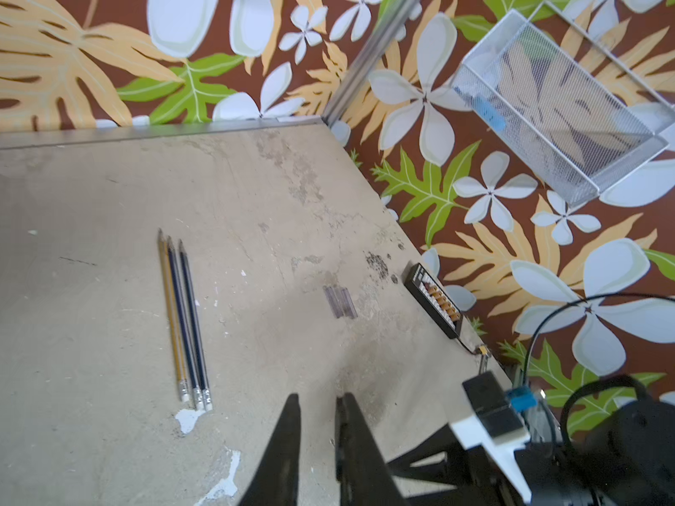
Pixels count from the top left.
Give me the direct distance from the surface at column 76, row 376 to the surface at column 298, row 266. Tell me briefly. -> Roughly 27.6 cm in a straight line.
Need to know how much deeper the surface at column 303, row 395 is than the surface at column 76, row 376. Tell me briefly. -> 11.6 cm more distance.
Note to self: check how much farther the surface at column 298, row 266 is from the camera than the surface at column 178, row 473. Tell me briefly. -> 19.1 cm, approximately.
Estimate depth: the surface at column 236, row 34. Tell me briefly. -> Somewhere near 39.6 cm.
